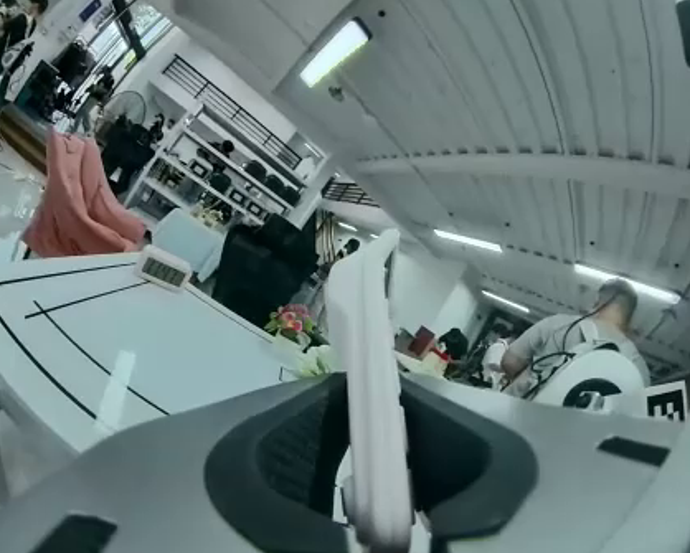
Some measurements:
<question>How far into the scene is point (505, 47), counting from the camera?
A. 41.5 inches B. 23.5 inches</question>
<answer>A</answer>
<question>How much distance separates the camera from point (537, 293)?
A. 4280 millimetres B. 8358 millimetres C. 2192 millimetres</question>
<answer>A</answer>
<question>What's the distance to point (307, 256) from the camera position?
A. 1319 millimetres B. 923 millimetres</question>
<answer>A</answer>
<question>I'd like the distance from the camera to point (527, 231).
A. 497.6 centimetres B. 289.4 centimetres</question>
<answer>B</answer>
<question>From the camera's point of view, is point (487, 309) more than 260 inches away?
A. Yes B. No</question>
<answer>B</answer>
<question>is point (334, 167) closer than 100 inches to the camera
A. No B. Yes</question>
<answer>A</answer>
